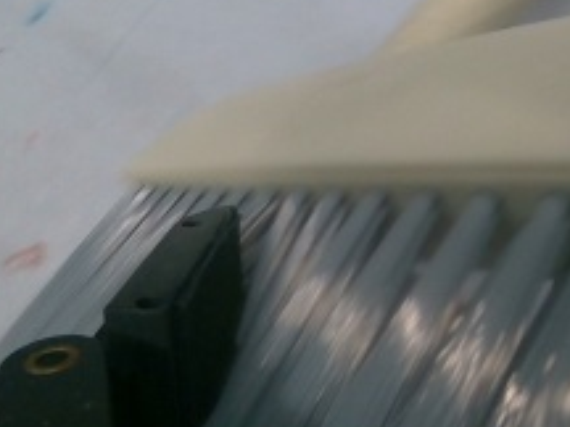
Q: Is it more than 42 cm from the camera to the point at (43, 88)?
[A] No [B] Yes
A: [A]
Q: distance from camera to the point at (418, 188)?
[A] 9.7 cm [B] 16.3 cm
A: [A]
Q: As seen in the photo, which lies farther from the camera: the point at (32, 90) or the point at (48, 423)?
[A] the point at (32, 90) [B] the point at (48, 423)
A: [A]
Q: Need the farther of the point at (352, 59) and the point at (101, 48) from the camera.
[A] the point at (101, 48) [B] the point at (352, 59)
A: [A]
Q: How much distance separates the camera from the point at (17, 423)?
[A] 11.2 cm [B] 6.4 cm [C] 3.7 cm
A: [B]
